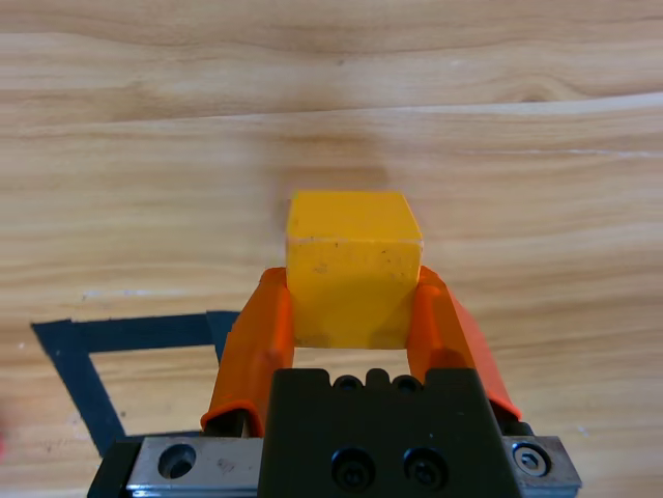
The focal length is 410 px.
- Between pixel (166, 404) and the yellow cube @ (352, 259), how far is it?
A) 7 cm
B) 16 cm
- B
- Can you tell me whether the yellow cube @ (352, 259) or pixel (28, 338) is closer to the camera?
A) pixel (28, 338)
B) the yellow cube @ (352, 259)
- B
- Need the closer of pixel (166, 404) and pixel (574, 440) to the camera.
A) pixel (166, 404)
B) pixel (574, 440)
- A
- Does pixel (231, 348) appear closer to the camera than pixel (591, 303) in this picture?
A) Yes
B) No
- A
- How far off is pixel (124, 150) from whoever took this picture?
A) 15 cm
B) 23 cm
- A
- What depth does the camera see pixel (218, 141) at?
A) 51 cm
B) 15 cm
C) 28 cm
- B
